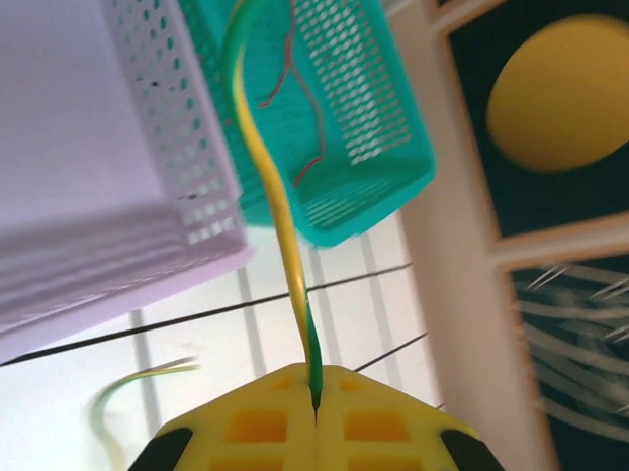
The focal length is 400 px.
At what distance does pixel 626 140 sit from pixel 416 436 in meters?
0.538

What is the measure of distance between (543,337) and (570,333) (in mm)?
32

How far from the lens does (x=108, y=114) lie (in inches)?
11.84

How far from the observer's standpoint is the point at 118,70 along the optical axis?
314mm

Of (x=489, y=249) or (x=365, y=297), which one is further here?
(x=489, y=249)

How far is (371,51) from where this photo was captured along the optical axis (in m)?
0.455

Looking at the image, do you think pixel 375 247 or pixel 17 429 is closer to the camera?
pixel 17 429

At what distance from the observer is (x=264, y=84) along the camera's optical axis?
43.2 centimetres

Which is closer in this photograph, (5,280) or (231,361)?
(5,280)

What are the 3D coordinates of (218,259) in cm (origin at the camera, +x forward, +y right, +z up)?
(25.2, -6.0, -1.5)

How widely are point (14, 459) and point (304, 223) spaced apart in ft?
0.721

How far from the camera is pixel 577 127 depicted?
0.486 m

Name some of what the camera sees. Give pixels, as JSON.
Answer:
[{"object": "yellow-green cable", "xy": [277, 206]}]

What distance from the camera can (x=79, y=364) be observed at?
25.5 cm

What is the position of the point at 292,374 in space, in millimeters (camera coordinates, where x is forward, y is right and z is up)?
(85, -5, -30)

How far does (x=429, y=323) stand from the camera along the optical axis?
594 mm

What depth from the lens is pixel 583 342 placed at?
0.493 metres
